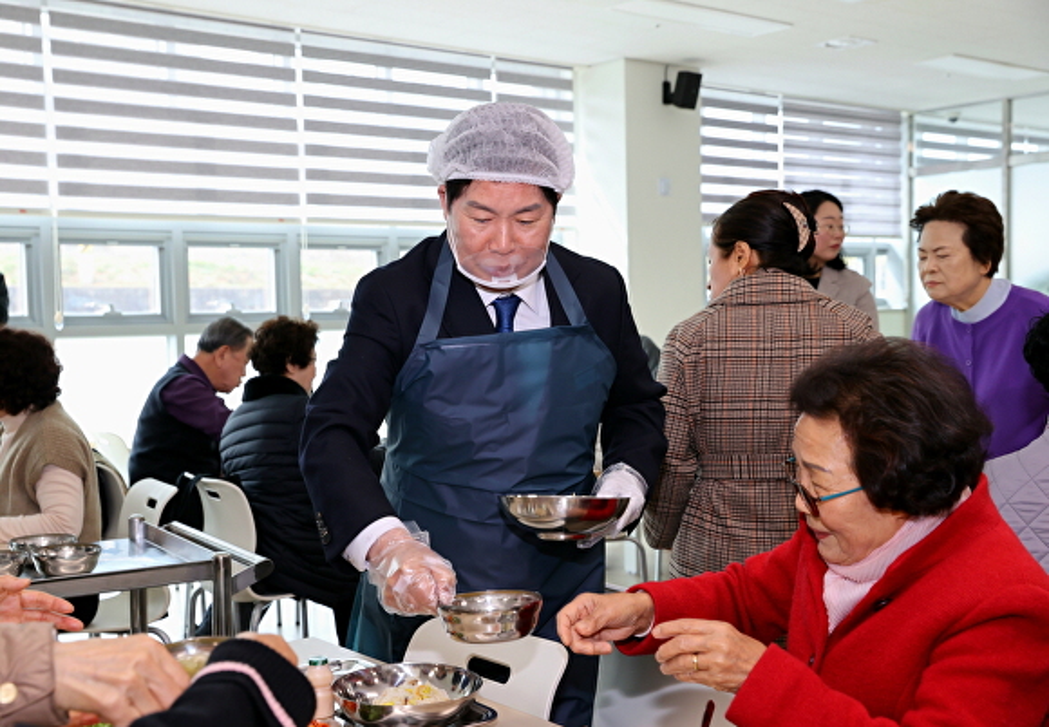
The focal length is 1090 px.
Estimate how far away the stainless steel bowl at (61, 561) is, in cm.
229.9
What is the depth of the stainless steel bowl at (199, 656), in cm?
121.6
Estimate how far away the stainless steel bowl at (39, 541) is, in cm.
249.0
